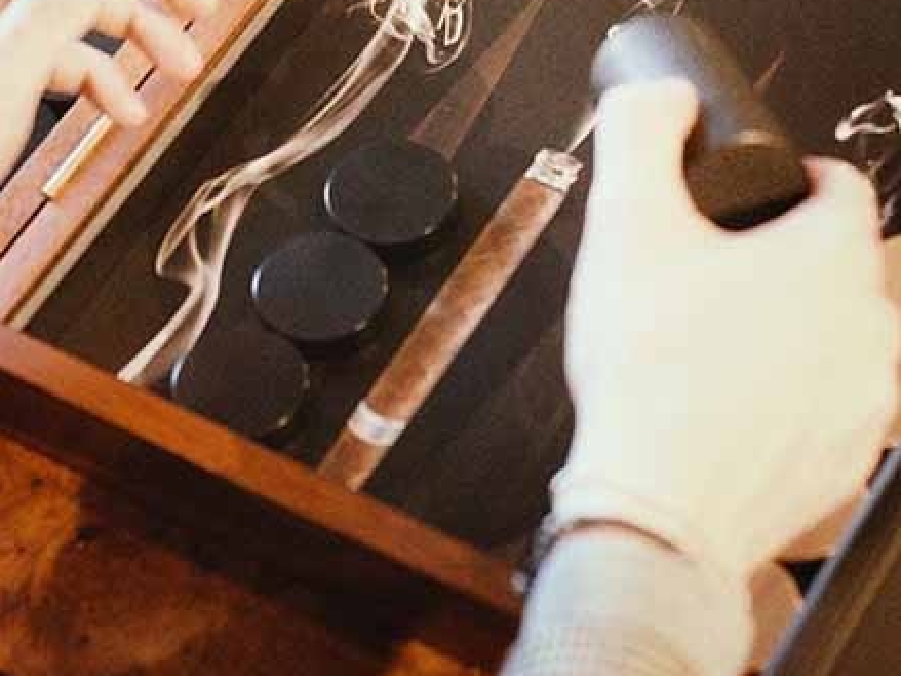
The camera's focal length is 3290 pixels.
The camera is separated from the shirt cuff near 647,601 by one hundred ten centimetres.
